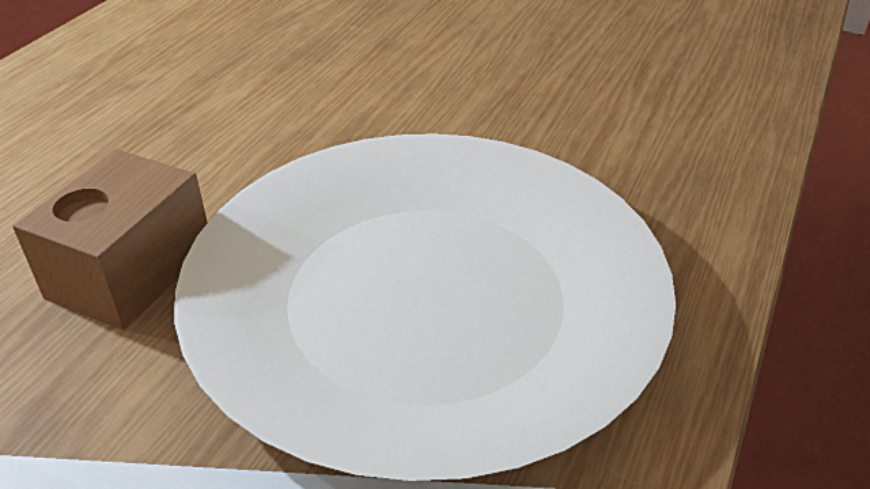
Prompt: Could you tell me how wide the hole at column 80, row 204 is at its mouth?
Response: 0.03 m

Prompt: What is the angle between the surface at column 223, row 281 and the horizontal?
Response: 24°

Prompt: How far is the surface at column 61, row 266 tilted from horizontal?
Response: 90°

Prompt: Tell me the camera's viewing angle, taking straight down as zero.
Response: 49°

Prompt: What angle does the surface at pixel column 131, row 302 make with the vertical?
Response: 0°

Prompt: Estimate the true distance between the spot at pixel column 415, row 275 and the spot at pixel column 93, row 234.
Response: 0.17 m

